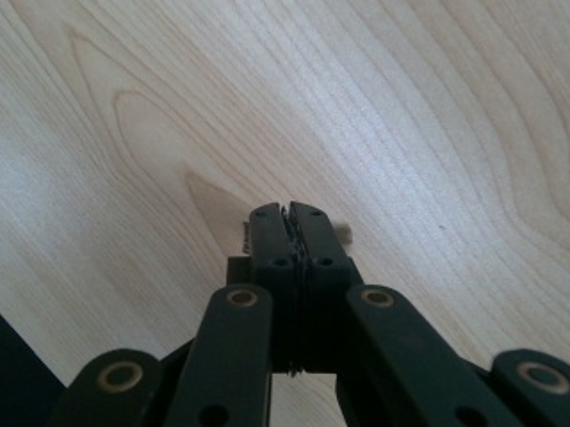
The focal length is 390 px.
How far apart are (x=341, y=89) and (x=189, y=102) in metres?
0.060

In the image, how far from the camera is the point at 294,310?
84 mm

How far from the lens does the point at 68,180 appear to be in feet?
0.492

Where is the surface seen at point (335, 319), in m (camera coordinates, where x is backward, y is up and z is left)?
(-0.083, -0.022, -0.010)

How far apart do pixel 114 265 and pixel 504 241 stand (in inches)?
6.45

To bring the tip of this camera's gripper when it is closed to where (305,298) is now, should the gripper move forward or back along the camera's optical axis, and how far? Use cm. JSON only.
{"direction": "back", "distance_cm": 2.9}

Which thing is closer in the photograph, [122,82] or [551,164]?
[122,82]

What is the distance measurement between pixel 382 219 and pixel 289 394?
8.6 cm

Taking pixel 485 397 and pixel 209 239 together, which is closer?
pixel 485 397

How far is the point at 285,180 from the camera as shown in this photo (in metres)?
0.158

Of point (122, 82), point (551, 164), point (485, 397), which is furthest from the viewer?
point (551, 164)

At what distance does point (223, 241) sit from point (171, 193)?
29 millimetres

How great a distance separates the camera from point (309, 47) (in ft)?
0.500

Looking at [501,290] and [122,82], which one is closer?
[122,82]

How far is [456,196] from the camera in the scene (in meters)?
0.166

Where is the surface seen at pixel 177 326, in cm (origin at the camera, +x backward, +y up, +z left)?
(-16.2, -4.8, 4.6)

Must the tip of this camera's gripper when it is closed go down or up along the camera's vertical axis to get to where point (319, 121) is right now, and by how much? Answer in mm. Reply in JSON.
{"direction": "up", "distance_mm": 43}

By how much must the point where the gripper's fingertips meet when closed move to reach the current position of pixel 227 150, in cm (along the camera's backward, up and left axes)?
(-4.2, 3.2, 2.3)

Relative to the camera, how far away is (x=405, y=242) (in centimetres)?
16.6

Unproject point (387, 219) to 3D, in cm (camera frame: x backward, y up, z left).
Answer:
(-16.4, -0.3, -4.2)

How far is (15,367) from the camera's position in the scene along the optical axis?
0.158 m

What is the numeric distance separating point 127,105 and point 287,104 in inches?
2.51

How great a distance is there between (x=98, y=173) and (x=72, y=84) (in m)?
0.036

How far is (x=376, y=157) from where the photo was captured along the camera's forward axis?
0.527 feet

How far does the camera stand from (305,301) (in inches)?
3.29

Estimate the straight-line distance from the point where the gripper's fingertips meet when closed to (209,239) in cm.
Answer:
5.5

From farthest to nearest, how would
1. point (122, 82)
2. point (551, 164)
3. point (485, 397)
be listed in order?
point (551, 164) → point (122, 82) → point (485, 397)
